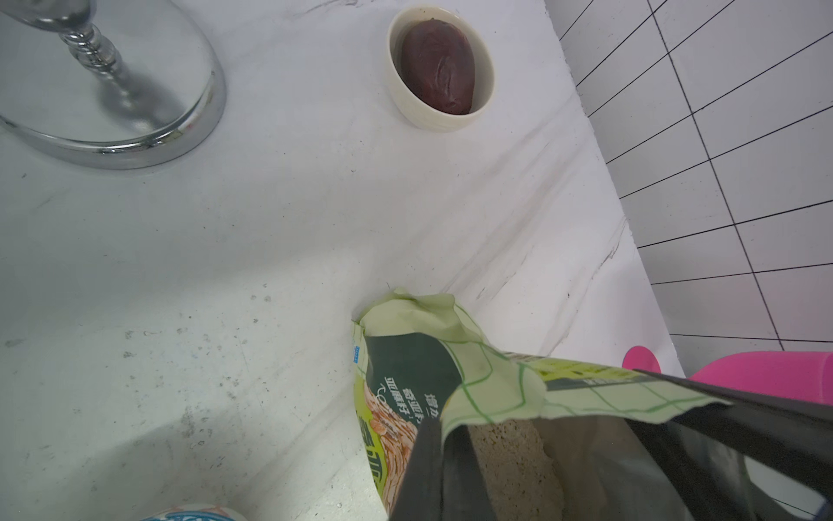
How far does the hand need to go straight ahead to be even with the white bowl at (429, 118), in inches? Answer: ~9 in
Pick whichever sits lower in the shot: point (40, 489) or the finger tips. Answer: point (40, 489)
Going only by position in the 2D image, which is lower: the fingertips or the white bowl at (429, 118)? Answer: the fingertips
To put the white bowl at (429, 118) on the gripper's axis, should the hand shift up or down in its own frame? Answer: up
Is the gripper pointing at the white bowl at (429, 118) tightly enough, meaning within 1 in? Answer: no
